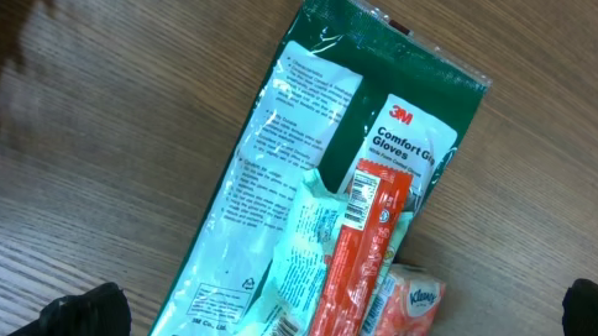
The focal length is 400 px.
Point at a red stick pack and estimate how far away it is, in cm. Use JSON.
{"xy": [381, 183], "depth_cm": 23.0}
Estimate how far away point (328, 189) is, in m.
0.259
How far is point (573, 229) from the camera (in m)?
0.333
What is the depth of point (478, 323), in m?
0.320
